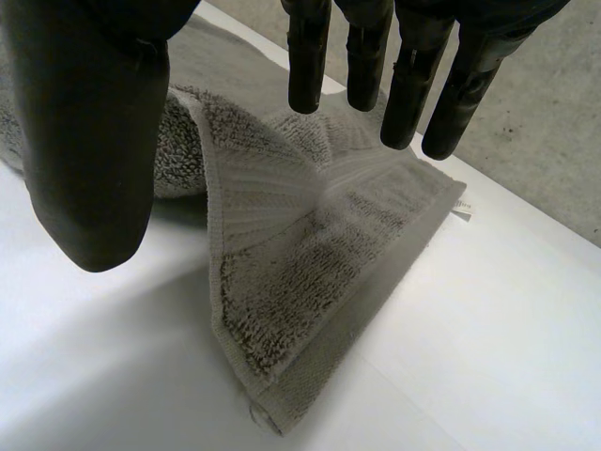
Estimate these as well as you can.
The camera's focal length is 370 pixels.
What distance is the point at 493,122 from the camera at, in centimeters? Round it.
59 centimeters
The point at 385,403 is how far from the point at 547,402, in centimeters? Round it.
13 centimeters
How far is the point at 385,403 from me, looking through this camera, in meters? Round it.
0.17 meters
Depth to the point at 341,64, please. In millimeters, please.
703 millimeters
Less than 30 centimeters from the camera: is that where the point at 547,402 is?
Yes
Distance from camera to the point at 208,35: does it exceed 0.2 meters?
Yes
